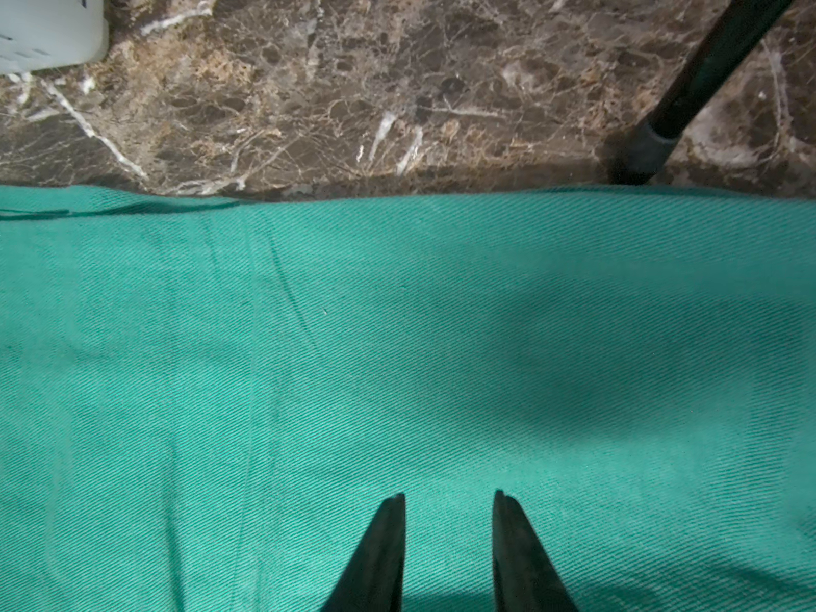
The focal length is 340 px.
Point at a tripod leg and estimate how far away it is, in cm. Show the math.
Location: (691, 89)
Edge pixels: (679, 72), (711, 98)
Apparent span = sqrt((711 - 679)**2 + (98 - 72)**2) = 41 px
True span ~ 1.3 cm
Distance = focal length * true span / apparent span = 340 * 1.3 / 41 = 10.8 cm
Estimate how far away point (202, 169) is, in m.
0.18
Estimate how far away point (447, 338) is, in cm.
15.5
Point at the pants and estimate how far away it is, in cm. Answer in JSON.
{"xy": [436, 344], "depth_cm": 15.5}
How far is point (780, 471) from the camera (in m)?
0.13
